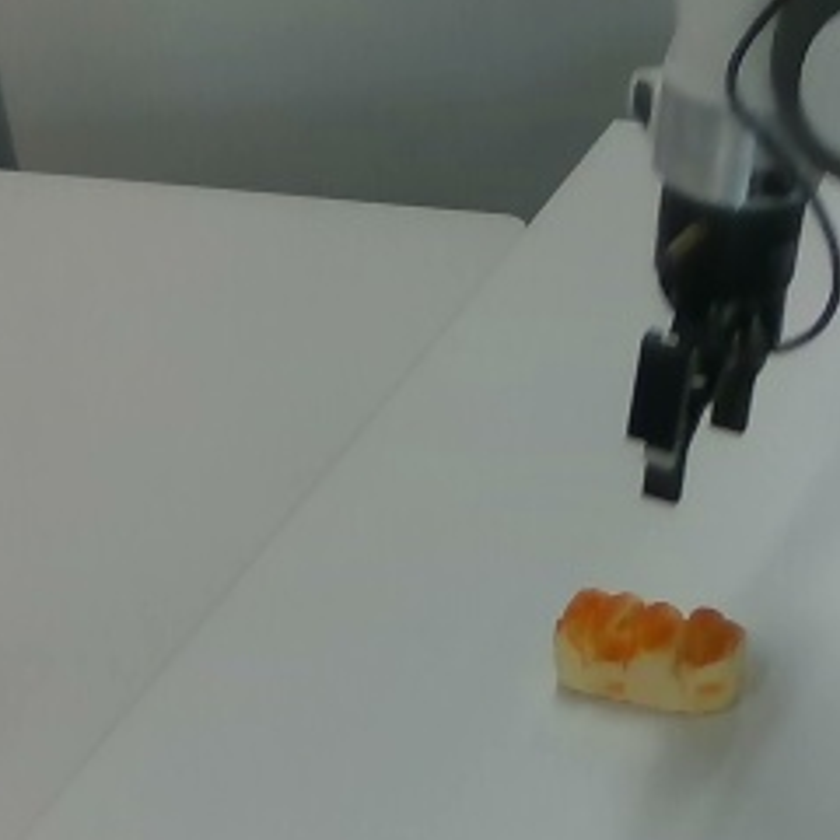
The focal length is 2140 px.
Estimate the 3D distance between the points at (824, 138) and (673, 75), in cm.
14.1
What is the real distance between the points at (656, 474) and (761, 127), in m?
0.196
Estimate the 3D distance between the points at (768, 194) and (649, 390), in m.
0.115
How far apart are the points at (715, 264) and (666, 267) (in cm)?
3.1
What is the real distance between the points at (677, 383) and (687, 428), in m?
0.037
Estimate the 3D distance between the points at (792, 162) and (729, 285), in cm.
7.1
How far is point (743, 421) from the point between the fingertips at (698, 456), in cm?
4.4
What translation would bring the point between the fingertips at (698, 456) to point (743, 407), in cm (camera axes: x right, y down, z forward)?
2.8, -3.0, 2.0
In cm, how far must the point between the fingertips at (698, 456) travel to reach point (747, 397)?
4.9
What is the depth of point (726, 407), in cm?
121.9
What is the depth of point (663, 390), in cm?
109.5
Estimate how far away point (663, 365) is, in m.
1.090
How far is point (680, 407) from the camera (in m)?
1.098
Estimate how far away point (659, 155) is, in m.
1.074
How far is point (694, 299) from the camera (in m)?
1.098
